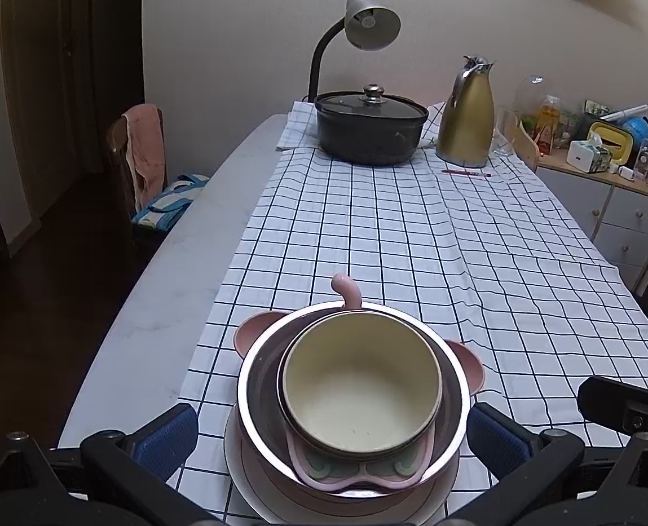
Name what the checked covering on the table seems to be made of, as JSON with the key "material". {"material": "fabric"}
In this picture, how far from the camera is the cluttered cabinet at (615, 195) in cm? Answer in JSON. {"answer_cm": 108.1}
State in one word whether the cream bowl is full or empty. Empty
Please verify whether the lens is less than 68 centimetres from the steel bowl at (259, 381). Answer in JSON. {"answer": true}
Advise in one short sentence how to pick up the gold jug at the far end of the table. Grip it firmly by its handle and keep it upright in case there is liquid inside.
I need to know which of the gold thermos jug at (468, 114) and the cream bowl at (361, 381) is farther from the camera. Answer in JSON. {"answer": "gold thermos jug"}
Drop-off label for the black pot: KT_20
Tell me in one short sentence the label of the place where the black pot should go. The black pot should go to KT_20.
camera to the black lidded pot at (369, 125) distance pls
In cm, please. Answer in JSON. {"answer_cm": 86.7}
